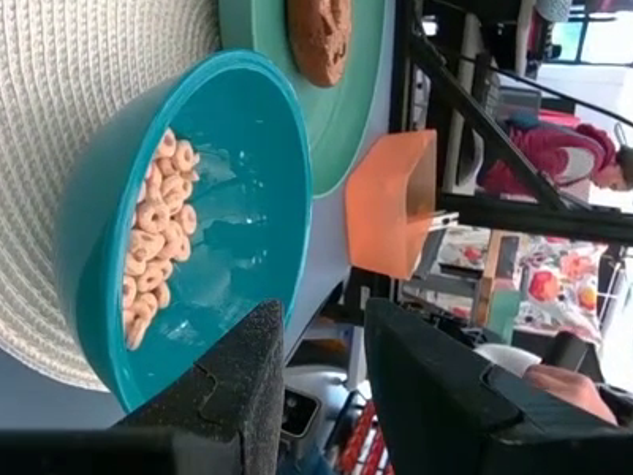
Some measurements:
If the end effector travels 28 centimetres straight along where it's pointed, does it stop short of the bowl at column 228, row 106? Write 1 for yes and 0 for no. 0
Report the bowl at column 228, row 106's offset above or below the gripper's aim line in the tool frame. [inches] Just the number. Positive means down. -1.2
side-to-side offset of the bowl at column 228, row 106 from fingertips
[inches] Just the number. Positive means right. -1.2
